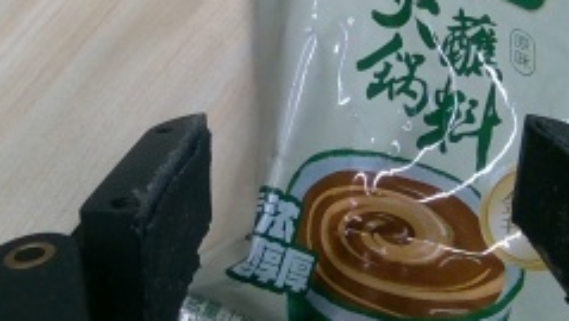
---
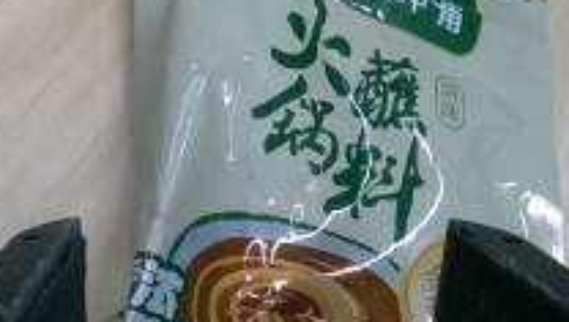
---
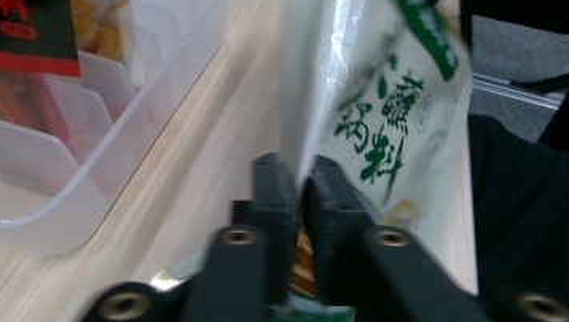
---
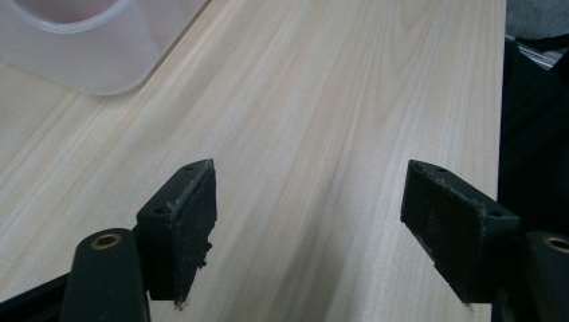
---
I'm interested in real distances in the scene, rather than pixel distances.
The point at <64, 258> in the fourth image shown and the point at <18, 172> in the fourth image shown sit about 47mm from each other.
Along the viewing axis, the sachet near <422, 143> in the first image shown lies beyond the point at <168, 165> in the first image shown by 61mm.
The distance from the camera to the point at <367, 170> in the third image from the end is 147mm.
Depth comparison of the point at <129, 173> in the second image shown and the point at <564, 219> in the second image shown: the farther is the point at <564, 219> in the second image shown.
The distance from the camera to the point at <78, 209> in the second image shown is 134mm.
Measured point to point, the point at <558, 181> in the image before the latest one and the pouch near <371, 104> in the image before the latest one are 254mm apart.
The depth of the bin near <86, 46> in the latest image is 109mm.
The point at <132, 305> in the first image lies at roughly 71mm from the camera.
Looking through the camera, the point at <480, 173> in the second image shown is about 162mm away.
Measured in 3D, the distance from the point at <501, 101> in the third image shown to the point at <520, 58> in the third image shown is 372mm.
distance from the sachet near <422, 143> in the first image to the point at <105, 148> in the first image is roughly 87mm
